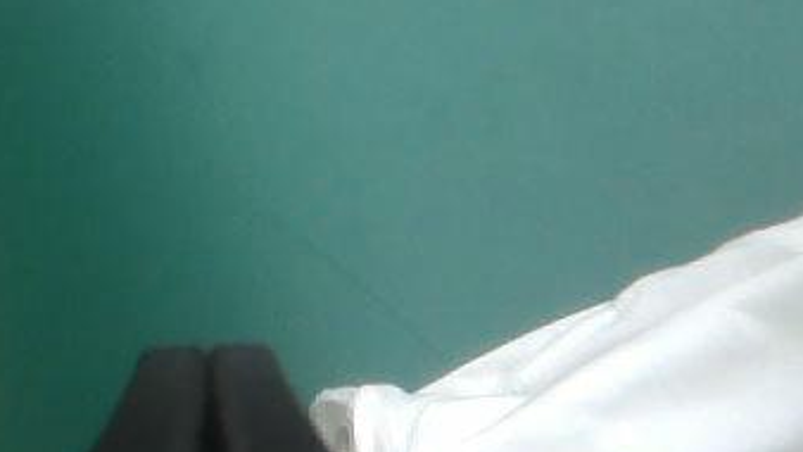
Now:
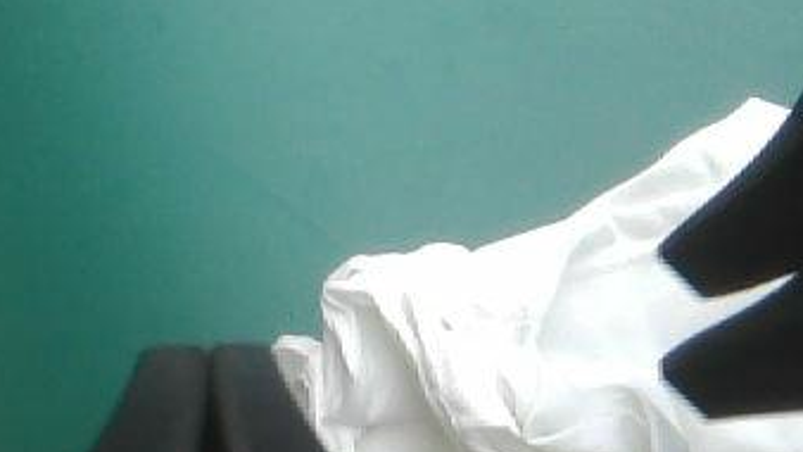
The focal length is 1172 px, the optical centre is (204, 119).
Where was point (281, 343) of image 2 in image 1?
[322, 396]
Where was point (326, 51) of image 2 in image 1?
[364, 96]
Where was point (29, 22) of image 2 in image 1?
[62, 64]
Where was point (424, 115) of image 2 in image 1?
[464, 163]
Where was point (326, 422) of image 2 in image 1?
out of view
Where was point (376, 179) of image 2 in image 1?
[416, 230]
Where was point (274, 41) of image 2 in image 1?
[311, 85]
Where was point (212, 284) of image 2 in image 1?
[247, 336]
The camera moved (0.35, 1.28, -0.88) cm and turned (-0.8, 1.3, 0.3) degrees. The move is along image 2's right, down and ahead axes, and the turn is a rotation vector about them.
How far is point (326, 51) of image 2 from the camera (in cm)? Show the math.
Match in image 1: (364, 96)
Lens distortion: small
Without the rotation = (364, 96) rotated by (0.8, -1.3, -0.3) degrees = (337, 79)
Shift in y = 79 - 51 = 28 px
Pixels from centre = 79 - 119 = -40 px
Depth = (focal length · move down - pixels from centre · move ahead) / shift = (1172 · 1.28 - (-40) · (-0.88)) / 28 = (1500.16 - 35.2) / 28 = 1464.96 / 28 = 52.3 cm
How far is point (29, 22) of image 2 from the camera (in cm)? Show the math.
Match in image 1: (62, 64)
Lens distortion: small
Without the rotation = (62, 64) rotated by (0.8, -1.3, -0.3) degrees = (34, 48)
Shift in y = 48 - 22 = 26 px
Pixels from centre = 48 - 119 = -71 px
Depth = (focal length · move down - pixels from centre · move ahead) / shift = (1172 · 1.28 - (-71) · (-0.88)) / 26 = (1500.16 - 62.48) / 26 = 1437.68 / 26 = 55.3 cm
